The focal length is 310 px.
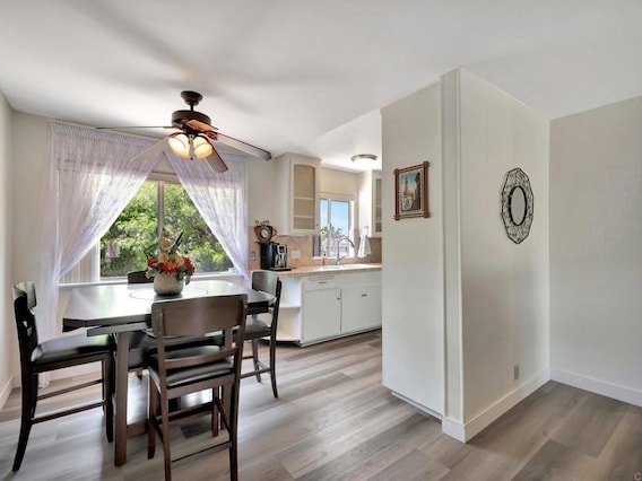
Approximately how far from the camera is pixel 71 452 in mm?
1779

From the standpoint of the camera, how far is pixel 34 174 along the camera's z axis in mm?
2652

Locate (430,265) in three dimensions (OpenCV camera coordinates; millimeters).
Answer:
(764, 180, 2226)

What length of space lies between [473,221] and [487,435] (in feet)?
4.58

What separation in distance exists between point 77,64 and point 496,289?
3.20 m

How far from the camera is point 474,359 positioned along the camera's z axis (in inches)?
83.1

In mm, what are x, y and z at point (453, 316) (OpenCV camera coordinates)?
(861, 498, 2066)

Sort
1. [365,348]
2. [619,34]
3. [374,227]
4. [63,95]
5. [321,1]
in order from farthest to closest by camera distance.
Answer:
[374,227] → [365,348] → [63,95] → [619,34] → [321,1]

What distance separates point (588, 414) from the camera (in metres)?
2.34

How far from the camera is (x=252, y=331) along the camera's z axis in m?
2.47

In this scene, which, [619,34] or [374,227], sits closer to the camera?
[619,34]

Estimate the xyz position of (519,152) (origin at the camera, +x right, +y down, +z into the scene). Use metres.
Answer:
(1.60, -0.71, 2.60)

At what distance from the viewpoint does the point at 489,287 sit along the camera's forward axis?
2.25 metres

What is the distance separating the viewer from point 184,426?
2.08 m

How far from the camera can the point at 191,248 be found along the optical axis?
355cm

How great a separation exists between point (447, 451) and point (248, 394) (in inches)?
58.6

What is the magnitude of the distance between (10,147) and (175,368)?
2.53 metres

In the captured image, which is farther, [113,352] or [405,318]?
[405,318]

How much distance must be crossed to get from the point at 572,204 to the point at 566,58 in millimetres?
1375

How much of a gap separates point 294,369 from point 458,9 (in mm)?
2949

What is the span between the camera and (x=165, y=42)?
1696 mm

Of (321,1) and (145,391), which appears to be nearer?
(321,1)

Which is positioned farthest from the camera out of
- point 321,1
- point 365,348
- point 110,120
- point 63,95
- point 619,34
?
point 365,348
